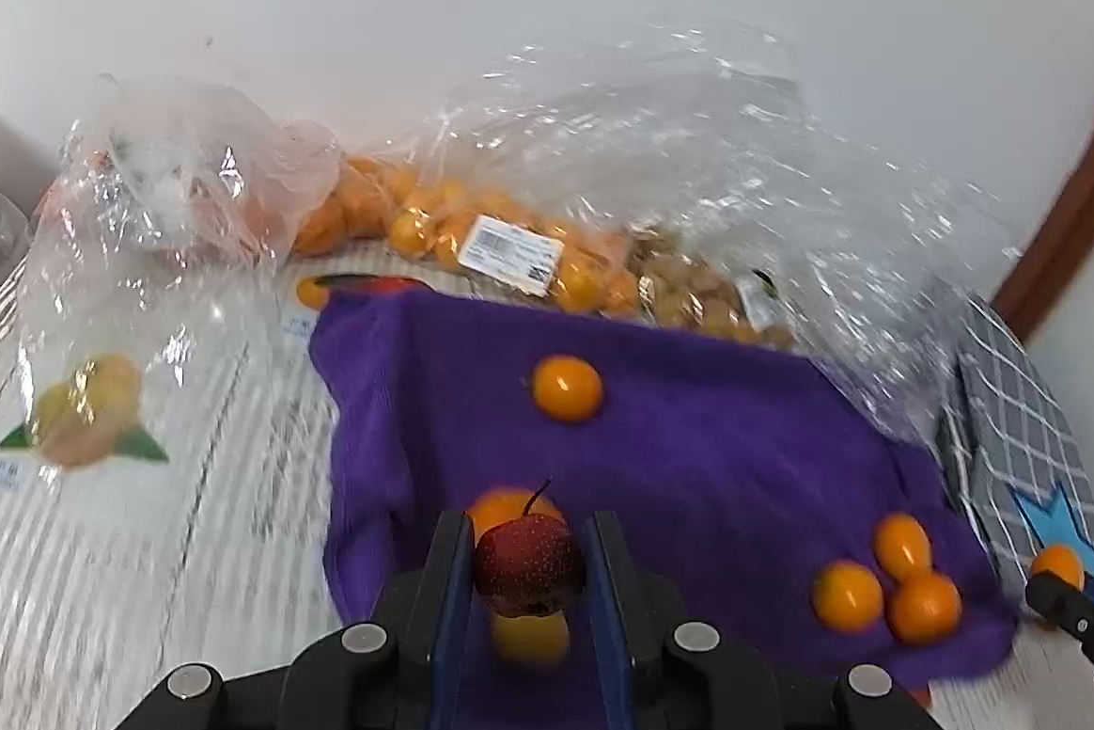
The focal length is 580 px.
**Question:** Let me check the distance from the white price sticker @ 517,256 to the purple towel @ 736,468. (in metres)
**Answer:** It's about 0.183 metres.

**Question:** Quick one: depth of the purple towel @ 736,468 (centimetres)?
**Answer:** Approximately 29.6 centimetres.

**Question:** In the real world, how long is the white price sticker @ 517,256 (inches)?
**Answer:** I'd say 2.3 inches.

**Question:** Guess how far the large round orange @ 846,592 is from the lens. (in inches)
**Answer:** Somewhere near 8.7 inches.

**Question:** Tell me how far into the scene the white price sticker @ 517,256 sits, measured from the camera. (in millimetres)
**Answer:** 356 millimetres from the camera.

